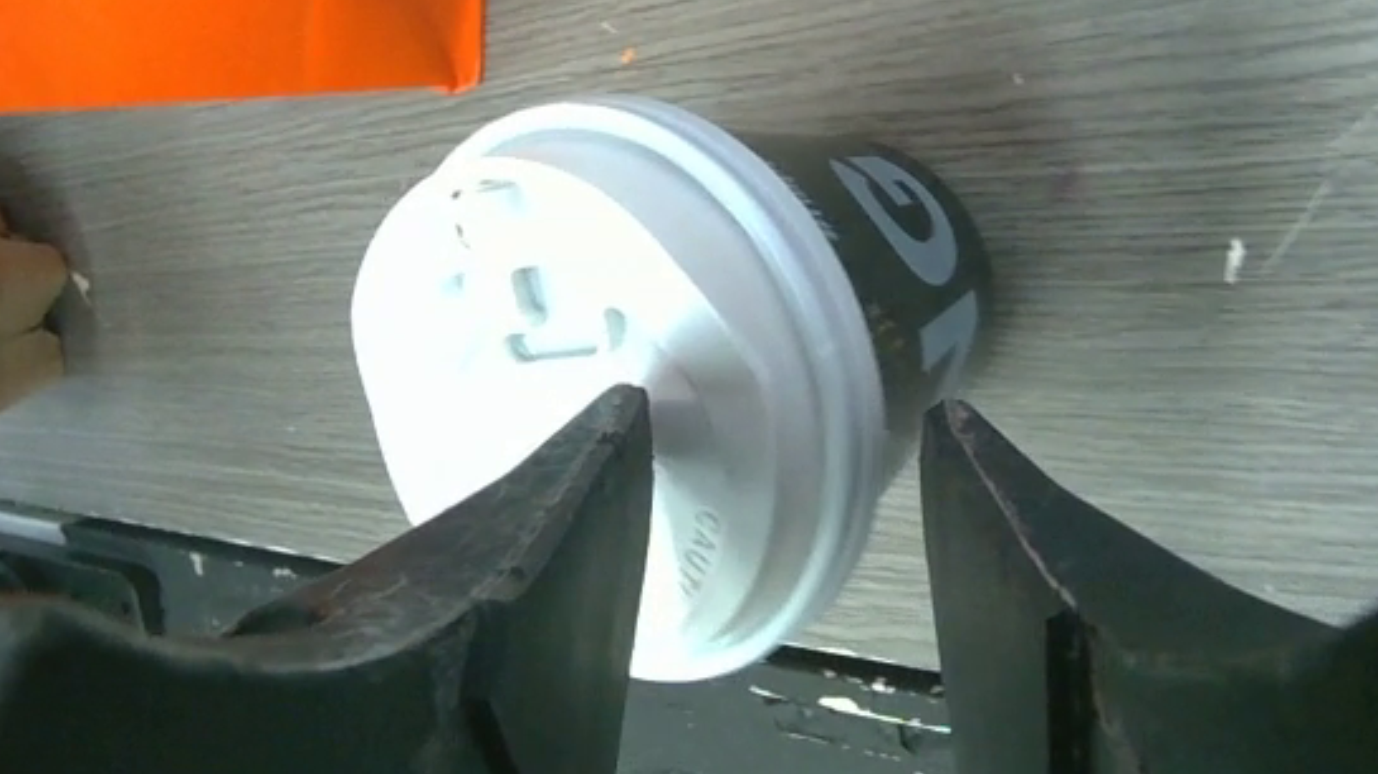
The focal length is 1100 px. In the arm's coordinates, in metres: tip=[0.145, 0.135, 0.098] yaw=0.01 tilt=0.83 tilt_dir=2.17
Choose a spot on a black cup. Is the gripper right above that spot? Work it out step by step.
Black cup: at (896, 226)
Going straight down, the gripper lands at: (783, 424)
Offset right in the image ~ -0.006 m, after correcting for the viewing angle (in raw pixels, the point is right of the landing spot)
Offset up in the image ~ 0.021 m
Image right, in the arm's axes = (cos(yaw), sin(yaw)) = (cos(0.01), sin(0.01)) = (1.000, 0.010)
Image up, in the arm's axes = (-sin(yaw), cos(yaw)) = (-0.010, 1.000)
Move = offset right * image right + offset up * image up = -0.006 * (1.000, 0.010) + 0.021 * (-0.010, 1.000) = (-0.006, 0.021) m
Goal = tip + move = (0.145, 0.135) + (-0.006, 0.021) = (0.139, 0.156) m
Length of the move = sqrt((-0.006)**2 + 0.021**2) = 0.022 m
Lined up (within 0.02 m)? 0.022 >= 0.02, so no
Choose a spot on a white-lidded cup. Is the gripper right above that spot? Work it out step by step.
White-lidded cup: at (628, 246)
Going straight down, the gripper lands at: (783, 424)
Offset right in the image ~ -0.014 m
Offset up in the image ~ 0.026 m
Image right, in the arm's axes = (cos(yaw), sin(yaw)) = (cos(0.01), sin(0.01)) = (1.000, 0.010)
Image up, in the arm's axes = (-sin(yaw), cos(yaw)) = (-0.010, 1.000)
Move = offset right * image right + offset up * image up = -0.014 * (1.000, 0.010) + 0.026 * (-0.010, 1.000) = (-0.014, 0.026) m
Goal = tip + move = (0.145, 0.135) + (-0.014, 0.026) = (0.131, 0.161) m
Length of the move = sqrt((-0.014)**2 + 0.026**2) = 0.030 m
Lined up (within 0.02 m)? 0.030 >= 0.02, so no
